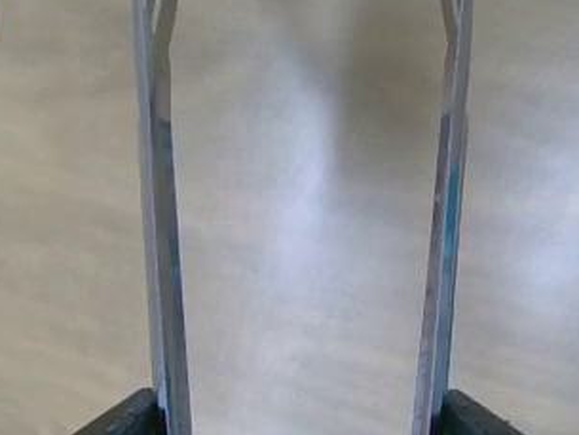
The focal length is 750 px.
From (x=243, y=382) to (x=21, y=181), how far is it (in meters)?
0.126

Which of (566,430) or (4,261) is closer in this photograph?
(566,430)

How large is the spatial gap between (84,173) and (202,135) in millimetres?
53

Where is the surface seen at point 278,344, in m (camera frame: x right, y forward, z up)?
(-0.005, 0.311, -0.054)

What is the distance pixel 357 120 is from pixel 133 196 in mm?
96

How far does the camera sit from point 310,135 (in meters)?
0.281

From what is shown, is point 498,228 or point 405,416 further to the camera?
point 405,416

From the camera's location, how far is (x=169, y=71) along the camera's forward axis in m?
0.284

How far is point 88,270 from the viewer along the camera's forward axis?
1.044ft

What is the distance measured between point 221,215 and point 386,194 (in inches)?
2.60

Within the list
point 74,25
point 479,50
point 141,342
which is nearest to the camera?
point 479,50

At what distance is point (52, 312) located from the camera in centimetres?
32.8

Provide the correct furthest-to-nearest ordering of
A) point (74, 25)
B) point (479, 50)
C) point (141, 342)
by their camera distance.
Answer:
point (141, 342) → point (74, 25) → point (479, 50)

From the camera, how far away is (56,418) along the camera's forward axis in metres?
0.347

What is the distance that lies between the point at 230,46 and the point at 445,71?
7.8 cm

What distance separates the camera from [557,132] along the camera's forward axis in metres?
0.264

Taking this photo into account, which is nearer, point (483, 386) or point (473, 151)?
point (473, 151)

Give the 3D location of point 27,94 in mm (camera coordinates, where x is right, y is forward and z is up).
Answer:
(-103, 298, 48)

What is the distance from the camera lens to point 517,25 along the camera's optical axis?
0.256 m

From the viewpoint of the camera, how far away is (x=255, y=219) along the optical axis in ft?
0.971

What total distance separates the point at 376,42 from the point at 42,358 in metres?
0.204

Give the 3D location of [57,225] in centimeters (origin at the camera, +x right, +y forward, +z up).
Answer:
(-9.7, 31.4, -0.4)

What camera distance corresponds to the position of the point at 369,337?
302mm
